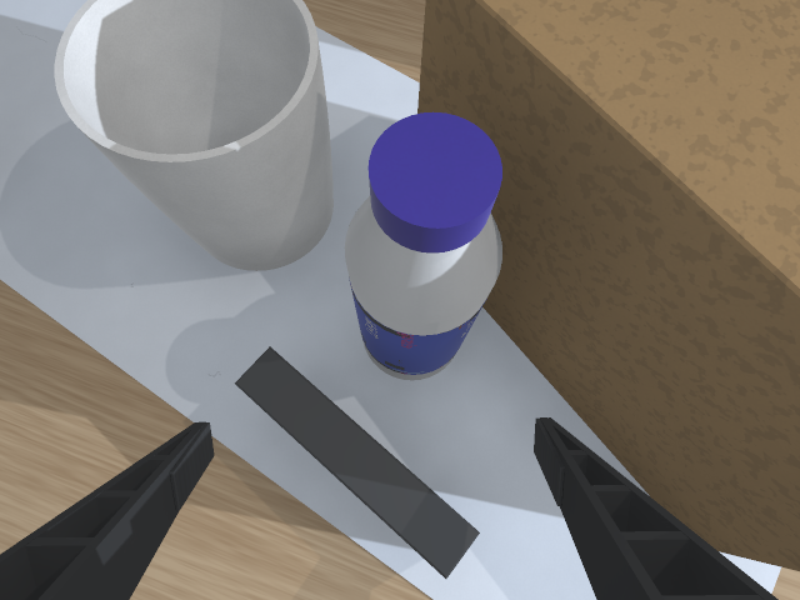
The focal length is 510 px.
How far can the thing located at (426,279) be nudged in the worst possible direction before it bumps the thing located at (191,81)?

Roughly 3.6 centimeters.

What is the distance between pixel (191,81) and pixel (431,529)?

Roughly 20.9 centimeters.

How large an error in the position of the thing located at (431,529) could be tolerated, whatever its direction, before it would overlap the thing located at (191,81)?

Roughly 5.0 centimeters.

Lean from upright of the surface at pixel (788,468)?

Roughly 0°.

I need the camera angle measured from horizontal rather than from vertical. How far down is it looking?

Roughly 71°.

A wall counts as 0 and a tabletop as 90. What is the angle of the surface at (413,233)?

Roughly 0°.

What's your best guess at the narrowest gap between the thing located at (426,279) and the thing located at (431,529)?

Roughly 2.7 centimeters.

